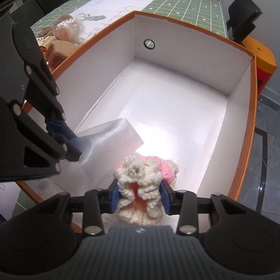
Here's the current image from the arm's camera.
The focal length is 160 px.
> Work out whether the white runner at (92, 19) or point (200, 104) is the more distant one.
the white runner at (92, 19)
> Of point (124, 79) and point (157, 17), which lies nearer to the camera?
point (157, 17)
> Say the depth of point (68, 108). Report lengths in centimeters.
approx. 20.9 cm
> How far away does point (212, 212) sit from the point where this was shot, in centimeters?
approx. 7.6 cm
> Quick one: depth of point (205, 123), in centimeters?
approx. 25.2 cm
> How far from the camera would you say point (251, 201) is, in centimeters?
approx. 86.6 cm
